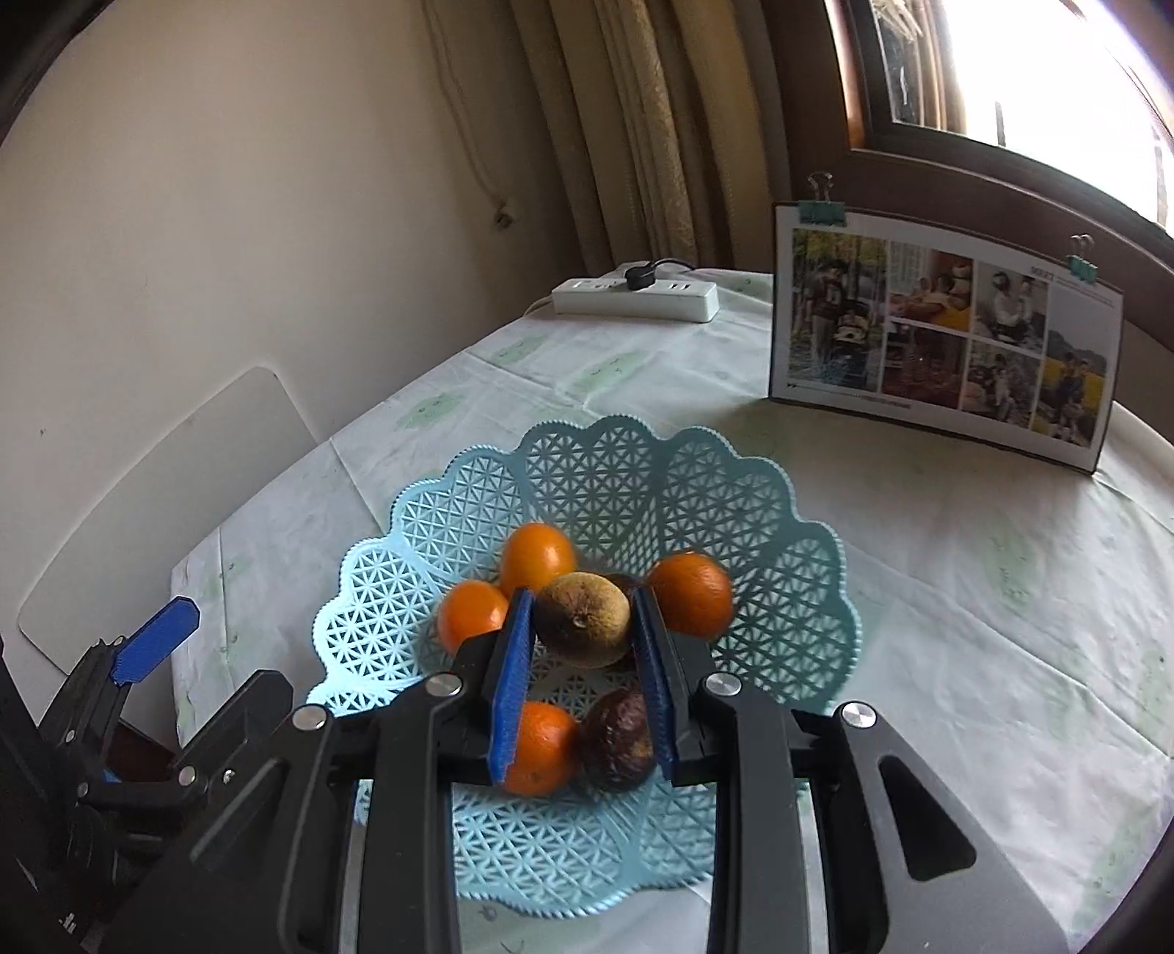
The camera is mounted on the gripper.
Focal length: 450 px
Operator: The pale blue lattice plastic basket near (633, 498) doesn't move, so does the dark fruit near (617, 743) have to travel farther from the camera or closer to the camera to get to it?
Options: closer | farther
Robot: farther
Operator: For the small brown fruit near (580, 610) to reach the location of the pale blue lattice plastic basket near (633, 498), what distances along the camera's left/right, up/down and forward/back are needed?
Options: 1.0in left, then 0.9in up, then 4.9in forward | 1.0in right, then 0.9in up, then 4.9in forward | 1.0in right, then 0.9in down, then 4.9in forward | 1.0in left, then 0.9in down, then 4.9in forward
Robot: 1.0in right, then 0.9in up, then 4.9in forward
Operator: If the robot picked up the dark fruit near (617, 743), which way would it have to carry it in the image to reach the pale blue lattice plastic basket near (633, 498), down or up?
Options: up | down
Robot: up
